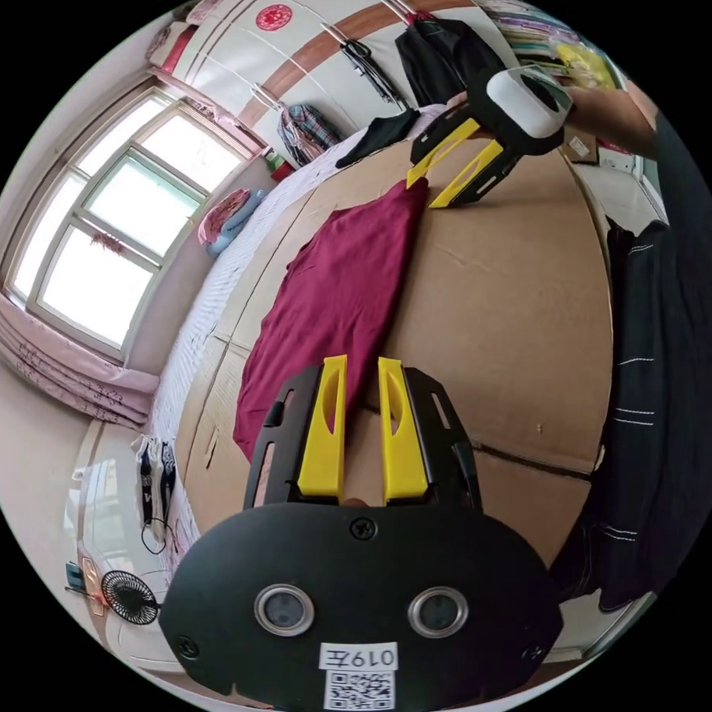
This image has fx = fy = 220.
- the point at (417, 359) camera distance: 14.4 inches.
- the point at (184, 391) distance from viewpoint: 58.8 inches.
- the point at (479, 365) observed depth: 11.8 inches.
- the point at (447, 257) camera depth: 15.3 inches.
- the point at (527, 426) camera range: 9.0 inches.
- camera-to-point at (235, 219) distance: 104.1 inches.
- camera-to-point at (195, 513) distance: 27.1 inches.
